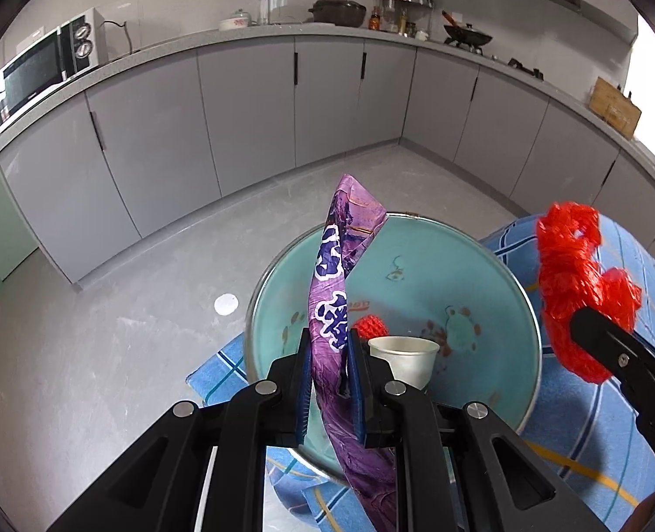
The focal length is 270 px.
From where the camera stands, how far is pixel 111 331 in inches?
28.99

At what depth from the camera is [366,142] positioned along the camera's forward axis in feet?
4.76

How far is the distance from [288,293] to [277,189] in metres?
1.15

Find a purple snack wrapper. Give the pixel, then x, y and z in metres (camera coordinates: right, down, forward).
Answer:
[335, 289], at (0.003, 0.010, 0.116)

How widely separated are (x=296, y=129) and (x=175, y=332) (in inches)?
38.05

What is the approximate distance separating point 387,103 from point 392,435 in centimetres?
163.8

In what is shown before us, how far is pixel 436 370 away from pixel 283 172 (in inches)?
45.01

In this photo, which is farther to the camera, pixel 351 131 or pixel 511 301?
pixel 351 131

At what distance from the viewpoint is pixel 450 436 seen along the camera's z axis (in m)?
0.06

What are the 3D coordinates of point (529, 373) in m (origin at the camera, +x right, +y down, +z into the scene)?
(0.147, 0.078, 0.144)

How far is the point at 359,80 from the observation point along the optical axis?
1103mm

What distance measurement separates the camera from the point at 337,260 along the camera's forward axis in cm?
11.9

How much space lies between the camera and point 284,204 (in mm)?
1201

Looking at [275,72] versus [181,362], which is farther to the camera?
[275,72]

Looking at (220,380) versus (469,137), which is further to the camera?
(469,137)

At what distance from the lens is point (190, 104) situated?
0.72m

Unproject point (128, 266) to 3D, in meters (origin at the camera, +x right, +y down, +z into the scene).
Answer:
(-0.847, -0.002, 0.923)

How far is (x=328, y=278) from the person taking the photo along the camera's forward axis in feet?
0.38

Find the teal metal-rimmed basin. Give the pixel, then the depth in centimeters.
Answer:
[494, 281], 20.7 centimeters

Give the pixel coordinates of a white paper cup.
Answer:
(404, 359)
